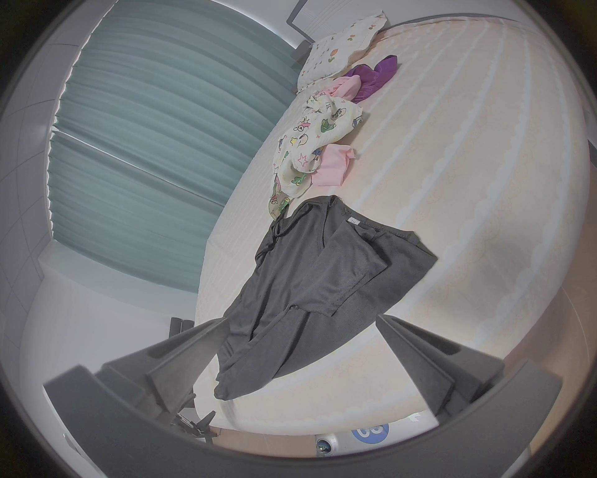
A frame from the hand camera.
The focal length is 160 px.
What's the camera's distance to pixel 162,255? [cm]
172.7 centimeters

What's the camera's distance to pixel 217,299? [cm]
62.5 centimeters

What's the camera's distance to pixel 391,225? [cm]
19.2 centimeters

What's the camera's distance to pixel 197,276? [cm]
214.9 centimeters

